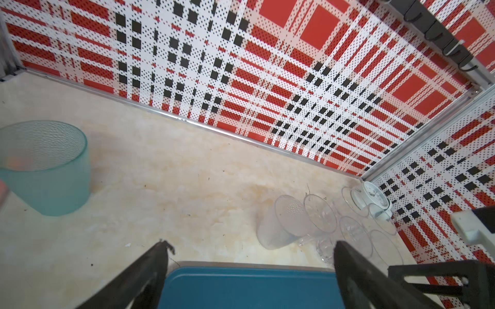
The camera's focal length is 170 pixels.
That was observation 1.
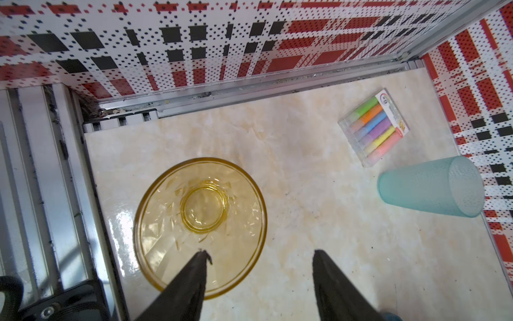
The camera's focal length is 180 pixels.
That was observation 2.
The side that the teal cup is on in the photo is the right.
